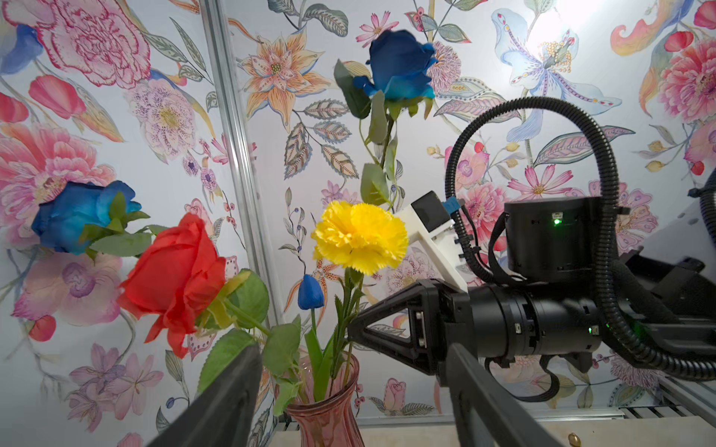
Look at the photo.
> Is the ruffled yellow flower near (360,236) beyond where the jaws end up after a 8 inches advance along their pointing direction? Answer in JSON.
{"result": false}
